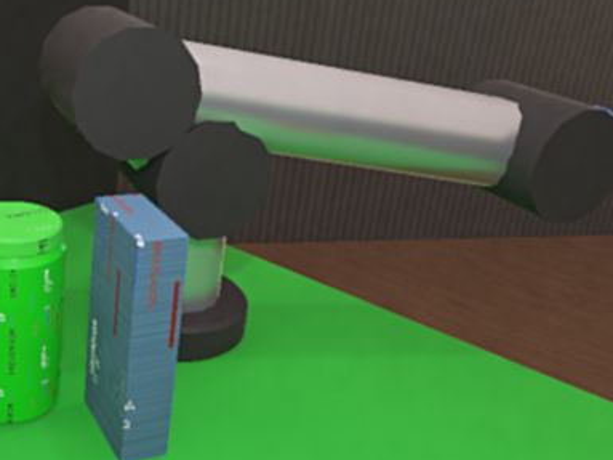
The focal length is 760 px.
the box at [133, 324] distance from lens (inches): 19.4
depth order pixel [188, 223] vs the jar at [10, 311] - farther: pixel [188, 223]
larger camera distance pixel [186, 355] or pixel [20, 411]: pixel [186, 355]
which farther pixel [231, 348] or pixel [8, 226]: pixel [231, 348]
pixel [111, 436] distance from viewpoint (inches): 21.5
